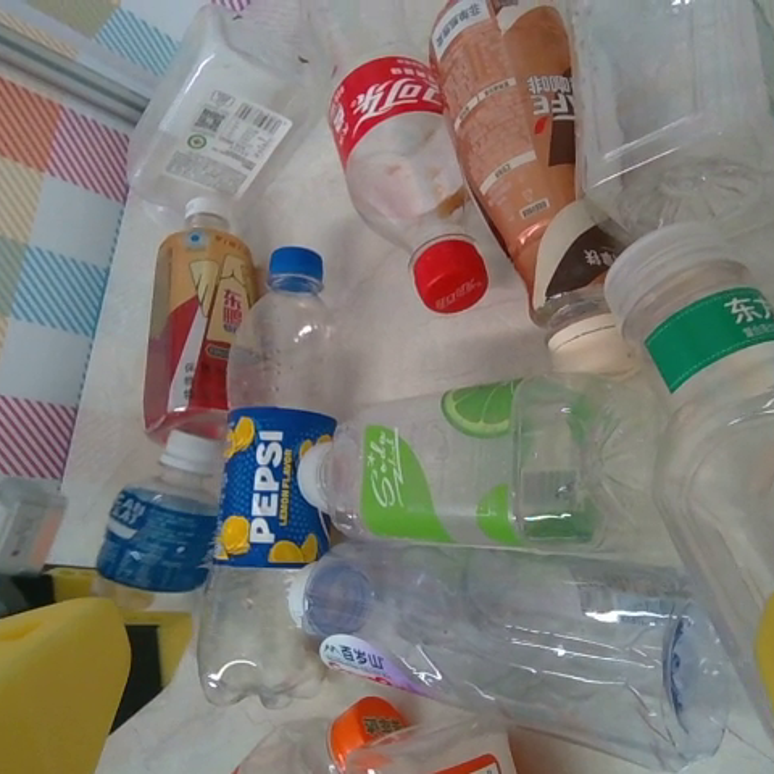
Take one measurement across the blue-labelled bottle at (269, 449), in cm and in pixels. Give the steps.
True size ≈ 23.1 cm
Endpoints: (258, 697), (279, 248)
Apparent size = √((279 - 258)² + (697 - 248)²) = 449 px
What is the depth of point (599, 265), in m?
0.221
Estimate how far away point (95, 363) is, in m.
0.686
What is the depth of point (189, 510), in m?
0.318
